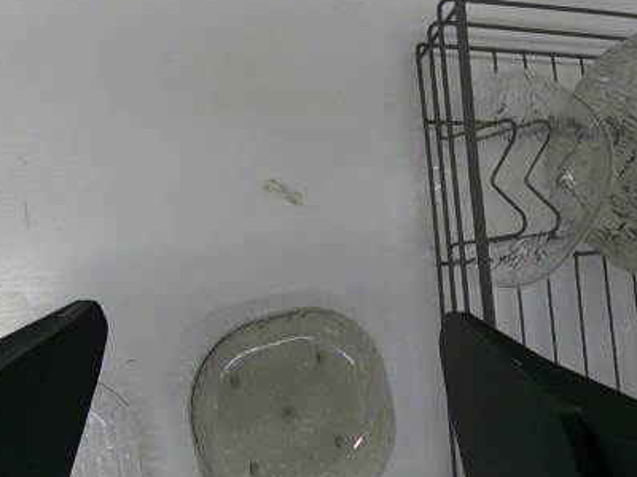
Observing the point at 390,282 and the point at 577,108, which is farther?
the point at 390,282

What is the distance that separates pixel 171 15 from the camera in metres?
0.44

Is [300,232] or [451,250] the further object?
[451,250]

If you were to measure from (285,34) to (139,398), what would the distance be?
0.929 feet

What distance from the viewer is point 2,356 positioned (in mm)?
103

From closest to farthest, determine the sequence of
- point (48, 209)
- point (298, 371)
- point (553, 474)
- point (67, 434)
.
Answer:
point (553, 474) < point (67, 434) < point (48, 209) < point (298, 371)

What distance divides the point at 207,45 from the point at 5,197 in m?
0.17

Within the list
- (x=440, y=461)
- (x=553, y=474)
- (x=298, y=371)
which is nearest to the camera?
(x=553, y=474)

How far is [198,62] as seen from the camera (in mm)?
444

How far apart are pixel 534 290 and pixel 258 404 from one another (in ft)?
0.82

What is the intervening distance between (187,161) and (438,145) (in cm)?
20.3

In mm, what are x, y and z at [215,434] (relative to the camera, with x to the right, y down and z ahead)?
(-70, 134, 420)

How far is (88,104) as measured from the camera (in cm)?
41.3

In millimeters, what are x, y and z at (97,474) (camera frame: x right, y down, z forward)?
(-141, 151, 391)

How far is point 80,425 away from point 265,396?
308mm

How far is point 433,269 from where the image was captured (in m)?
0.50

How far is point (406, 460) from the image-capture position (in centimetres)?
47.1

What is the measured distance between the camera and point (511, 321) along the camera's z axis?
515 mm

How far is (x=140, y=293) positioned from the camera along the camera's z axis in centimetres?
41.3

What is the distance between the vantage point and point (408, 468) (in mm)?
471

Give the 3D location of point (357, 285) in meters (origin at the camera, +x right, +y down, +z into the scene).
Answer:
(0.029, 0.035, 0.472)

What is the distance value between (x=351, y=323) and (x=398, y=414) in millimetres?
80

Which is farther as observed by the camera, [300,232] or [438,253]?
[438,253]
